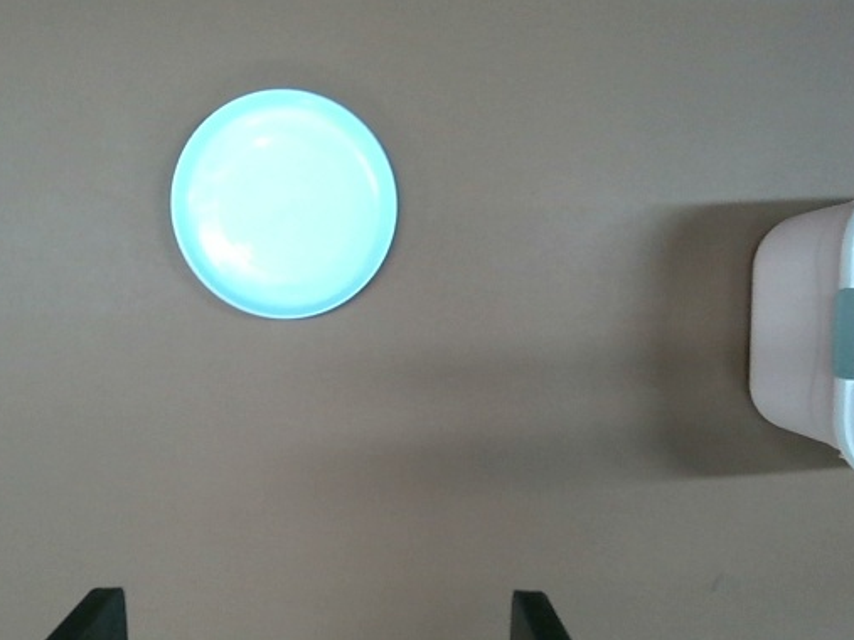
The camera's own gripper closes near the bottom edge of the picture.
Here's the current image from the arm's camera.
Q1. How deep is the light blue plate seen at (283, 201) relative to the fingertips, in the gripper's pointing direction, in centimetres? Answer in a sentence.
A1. The forward offset of the light blue plate seen at (283, 201) from the gripper's fingertips along the gripper's axis is 40.2 centimetres.

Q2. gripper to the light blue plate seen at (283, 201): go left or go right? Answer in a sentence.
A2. To reach the light blue plate seen at (283, 201), the hand has to go left.

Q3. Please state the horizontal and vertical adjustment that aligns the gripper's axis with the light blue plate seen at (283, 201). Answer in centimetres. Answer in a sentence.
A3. The alignment correction needed for the light blue plate seen at (283, 201) in the gripper frame is 5.4 centimetres to the left and 17.9 centimetres up.

